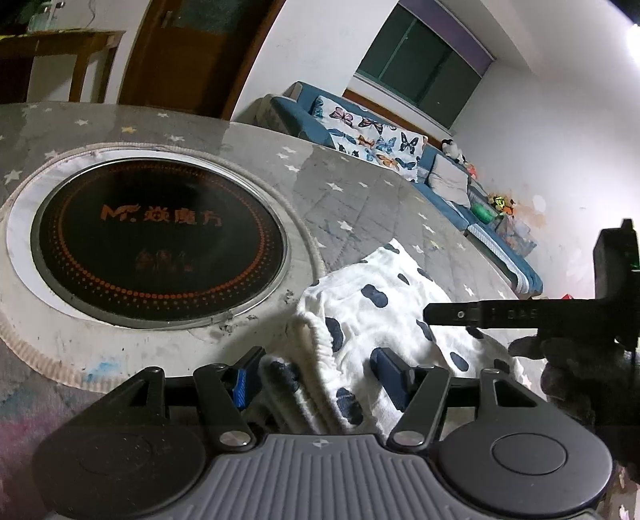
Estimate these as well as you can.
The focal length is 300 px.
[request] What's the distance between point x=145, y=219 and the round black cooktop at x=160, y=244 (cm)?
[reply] 4 cm
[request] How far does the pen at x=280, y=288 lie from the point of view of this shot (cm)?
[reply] not in the image
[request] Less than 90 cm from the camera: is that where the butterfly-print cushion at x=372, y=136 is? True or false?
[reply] false
